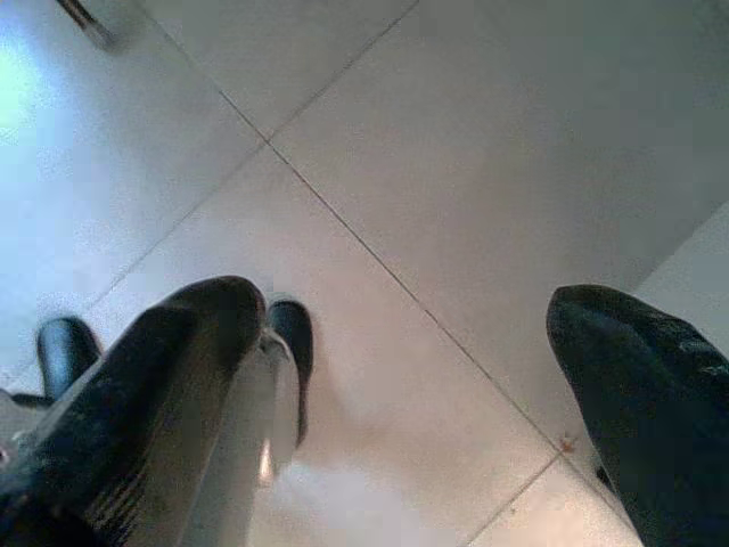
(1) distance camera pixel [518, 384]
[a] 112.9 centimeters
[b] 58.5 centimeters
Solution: [b]
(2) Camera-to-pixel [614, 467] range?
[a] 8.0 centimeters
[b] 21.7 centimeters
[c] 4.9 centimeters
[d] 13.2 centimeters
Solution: [a]
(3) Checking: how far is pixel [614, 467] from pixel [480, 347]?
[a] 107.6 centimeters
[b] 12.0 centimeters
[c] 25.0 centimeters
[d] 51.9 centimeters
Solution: [d]
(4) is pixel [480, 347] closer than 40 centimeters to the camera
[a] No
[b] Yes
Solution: [a]
